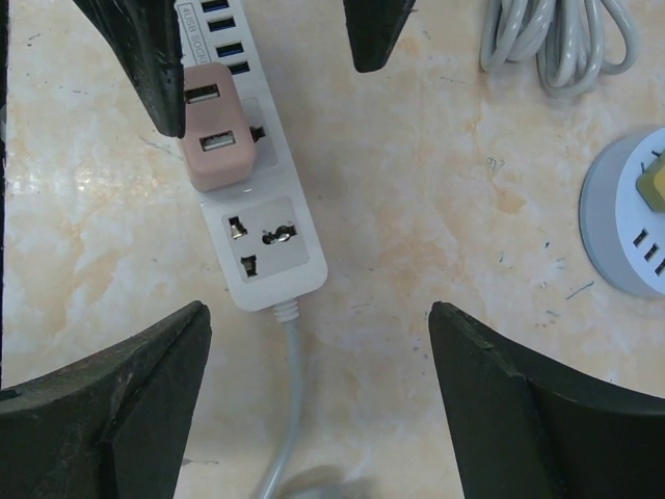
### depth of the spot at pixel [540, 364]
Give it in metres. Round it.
approximately 0.09 metres

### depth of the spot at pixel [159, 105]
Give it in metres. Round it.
approximately 0.12 metres

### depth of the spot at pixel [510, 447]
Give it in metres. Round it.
approximately 0.09 metres

